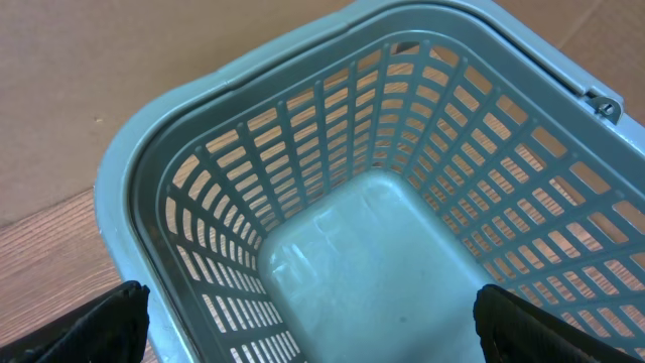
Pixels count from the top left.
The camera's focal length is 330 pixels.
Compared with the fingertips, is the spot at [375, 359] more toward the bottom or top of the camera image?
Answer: Bottom.
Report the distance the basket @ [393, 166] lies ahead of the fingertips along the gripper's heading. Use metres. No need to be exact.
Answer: 0.35 metres.
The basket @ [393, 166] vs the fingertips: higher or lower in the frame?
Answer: Higher.
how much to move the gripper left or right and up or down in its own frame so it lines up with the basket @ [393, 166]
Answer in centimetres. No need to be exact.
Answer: Right by 10 centimetres, down by 10 centimetres.
